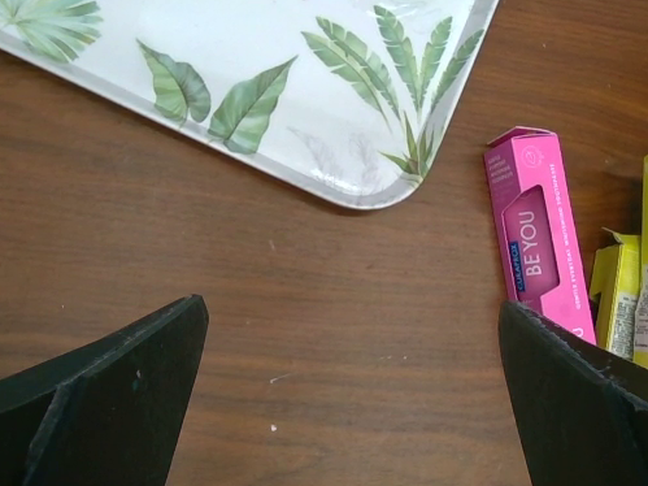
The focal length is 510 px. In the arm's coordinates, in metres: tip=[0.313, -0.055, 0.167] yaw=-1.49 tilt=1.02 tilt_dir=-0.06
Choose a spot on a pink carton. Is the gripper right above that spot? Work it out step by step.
Pink carton: pixel (523, 163)
Where the gripper would land: (300, 309)
Offset right in the picture ≈ 0.127 m
Offset up in the picture ≈ 0.086 m
Picture right, in the arm's axes = (cos(yaw), sin(yaw)) = (cos(-1.49), sin(-1.49)) = (0.081, -0.997)
Picture up, in the arm's axes = (-sin(yaw), cos(yaw)) = (0.997, 0.081)
Move = offset right × picture right + offset up × picture up = 0.127 × (0.081, -0.997) + 0.086 × (0.997, 0.081) = (0.096, -0.120) m
New position = tip + move = (0.313, -0.055) + (0.096, -0.120) = (0.409, -0.175) m
Distance to move = √(0.096² + (-0.120)²) = 0.154 m
Lined up (within 0.02 m)? 0.154 ≥ 0.02, so no
